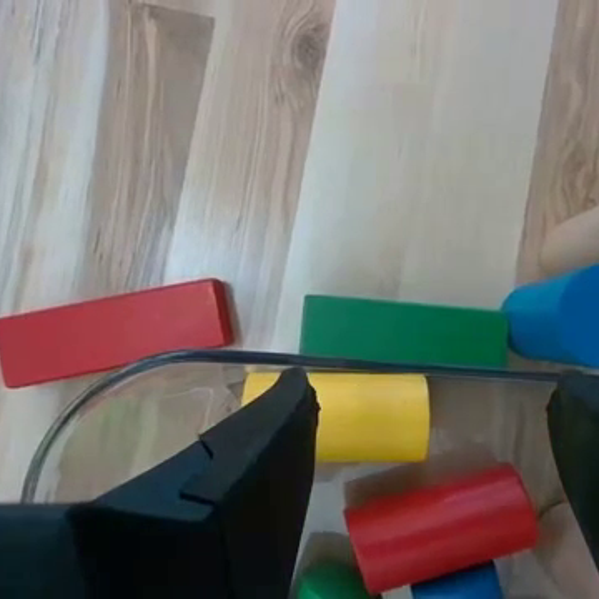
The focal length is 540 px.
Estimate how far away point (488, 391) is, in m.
0.207
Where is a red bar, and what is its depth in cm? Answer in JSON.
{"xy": [74, 340], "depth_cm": 18.1}
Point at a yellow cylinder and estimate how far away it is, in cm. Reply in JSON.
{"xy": [373, 421], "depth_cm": 17.2}
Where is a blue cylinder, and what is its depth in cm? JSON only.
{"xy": [581, 315], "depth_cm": 14.9}
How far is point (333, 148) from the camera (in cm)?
20.6
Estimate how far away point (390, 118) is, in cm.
20.8
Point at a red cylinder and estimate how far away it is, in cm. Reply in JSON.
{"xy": [440, 529], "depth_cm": 17.4}
